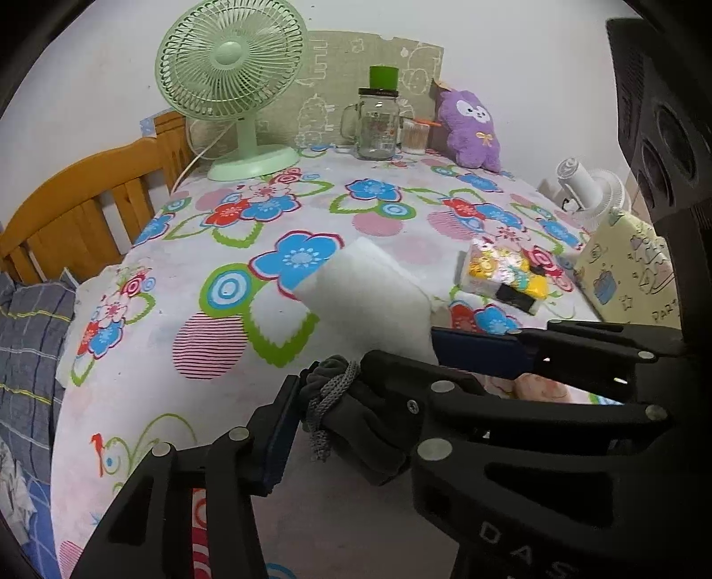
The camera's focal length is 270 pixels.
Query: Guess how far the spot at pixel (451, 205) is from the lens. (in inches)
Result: 12.8 in.
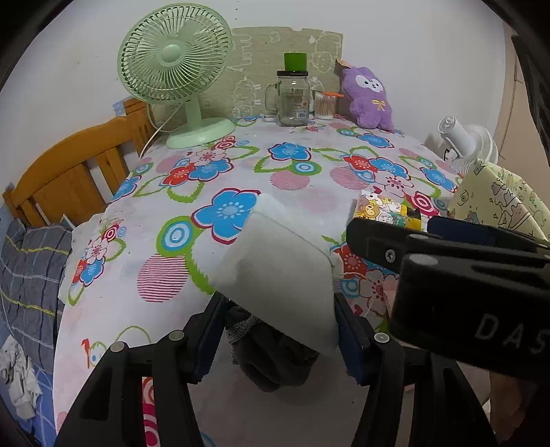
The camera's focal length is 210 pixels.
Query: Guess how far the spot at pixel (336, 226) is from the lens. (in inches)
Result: 8.5 in.
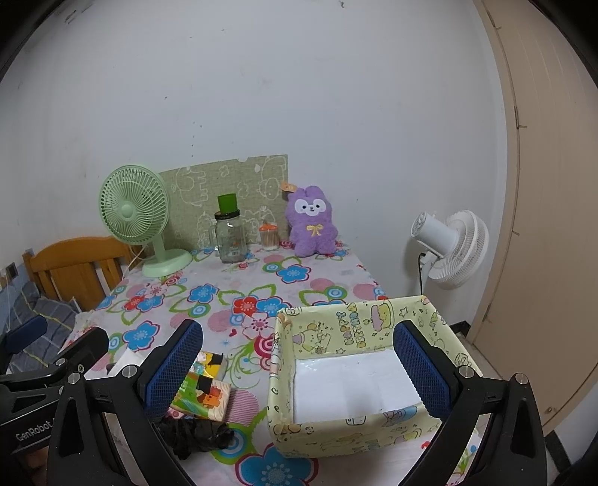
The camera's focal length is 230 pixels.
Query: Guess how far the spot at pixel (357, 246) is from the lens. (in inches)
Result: 32.1 in.
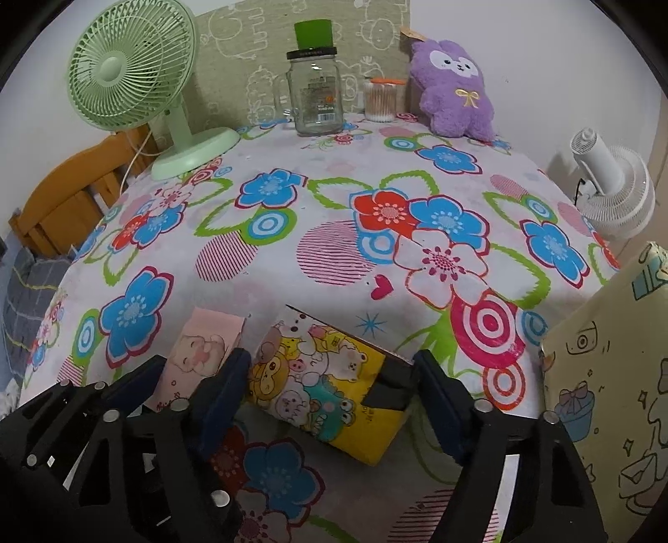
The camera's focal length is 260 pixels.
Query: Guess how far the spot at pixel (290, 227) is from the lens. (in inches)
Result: 8.0 in.
